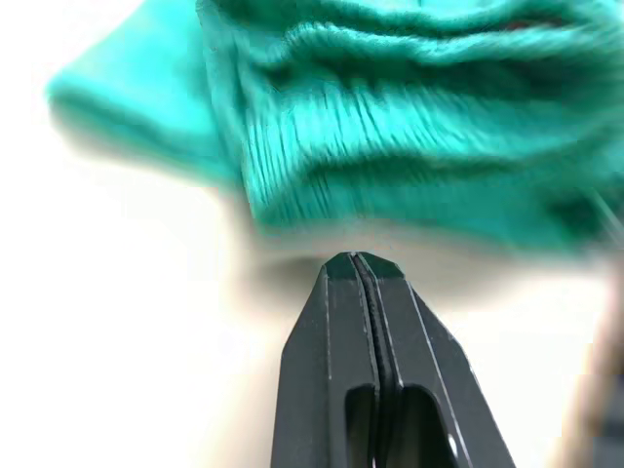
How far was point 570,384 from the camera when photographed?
100 mm

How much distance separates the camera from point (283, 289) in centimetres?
9.7

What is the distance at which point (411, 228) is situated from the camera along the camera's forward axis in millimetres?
108

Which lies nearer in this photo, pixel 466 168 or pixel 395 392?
pixel 395 392

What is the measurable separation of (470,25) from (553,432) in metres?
0.097

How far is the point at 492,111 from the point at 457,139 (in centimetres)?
1.1

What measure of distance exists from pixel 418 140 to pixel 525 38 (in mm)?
27

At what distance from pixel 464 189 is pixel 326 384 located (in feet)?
0.198

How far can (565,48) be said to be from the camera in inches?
2.81

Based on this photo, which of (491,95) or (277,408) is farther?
(491,95)

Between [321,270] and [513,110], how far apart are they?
0.181 feet

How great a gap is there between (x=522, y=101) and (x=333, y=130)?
0.042m

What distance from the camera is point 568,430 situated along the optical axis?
0.310ft

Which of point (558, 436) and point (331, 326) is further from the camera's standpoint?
point (558, 436)

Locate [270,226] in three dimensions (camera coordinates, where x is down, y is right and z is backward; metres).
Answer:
(-0.002, -0.010, -0.096)

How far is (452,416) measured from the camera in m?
0.053

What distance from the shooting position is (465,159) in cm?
8.4

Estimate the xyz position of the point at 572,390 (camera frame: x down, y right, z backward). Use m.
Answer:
(0.041, 0.068, -0.099)

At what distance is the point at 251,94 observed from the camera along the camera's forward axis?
0.301ft

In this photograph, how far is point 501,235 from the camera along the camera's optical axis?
11.0cm

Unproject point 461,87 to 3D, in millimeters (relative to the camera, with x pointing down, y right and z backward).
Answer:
(-32, 33, -85)
